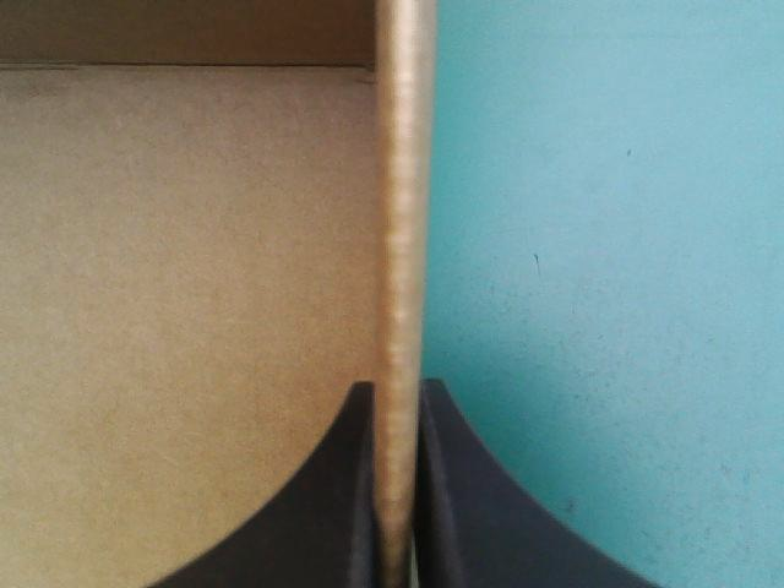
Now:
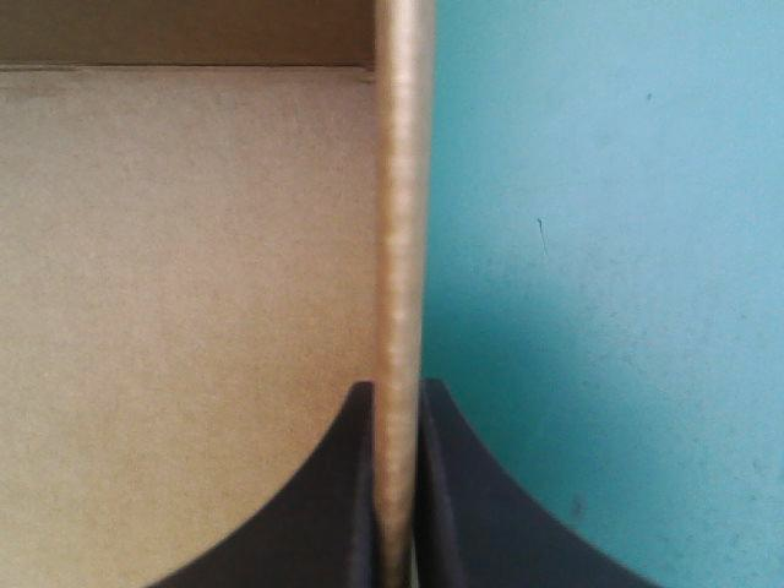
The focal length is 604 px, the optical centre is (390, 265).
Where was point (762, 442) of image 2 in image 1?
[728, 448]
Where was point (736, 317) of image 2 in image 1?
[705, 341]
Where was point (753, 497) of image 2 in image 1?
[722, 496]
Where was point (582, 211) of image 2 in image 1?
[573, 247]
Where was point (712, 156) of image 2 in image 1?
[682, 204]
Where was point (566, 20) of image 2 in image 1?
[558, 85]
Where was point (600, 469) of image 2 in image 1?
[590, 472]
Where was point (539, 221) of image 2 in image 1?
[535, 255]
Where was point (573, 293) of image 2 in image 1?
[565, 318]
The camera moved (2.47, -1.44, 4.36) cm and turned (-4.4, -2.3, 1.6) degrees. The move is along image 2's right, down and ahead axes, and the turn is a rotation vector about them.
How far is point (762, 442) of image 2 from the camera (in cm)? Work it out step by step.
Match in image 1: (728, 448)
Lens distortion: small
With the camera's turn undone = (728, 448) rotated by (4.4, 2.3, -1.6) degrees = (758, 392)
Parallax in y = 392 - 442 = -50 px
Pixels from centre = 392 - 265 = 127 px
Depth = (focal length * move down - pixels from centre * move ahead) / parallax = (604 * (-1.44) - 127 * 4.36) / (-50) = (-869.76 - 553.72) / (-50) = -1423.48 / (-50) = 28.5 cm
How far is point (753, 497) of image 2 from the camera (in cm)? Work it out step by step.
Match in image 1: (722, 496)
Lens distortion: small
With the camera's turn undone = (722, 496) rotated by (4.4, 2.3, -1.6) degrees = (751, 439)
Parallax in y = 439 - 497 = -58 px
Pixels from centre = 439 - 265 = 174 px
Depth = (focal length * move down - pixels from centre * move ahead) / parallax = (604 * (-1.44) - 174 * 4.36) / (-58) = (-869.76 - 758.64) / (-58) = -1628.4 / (-58) = 28.1 cm
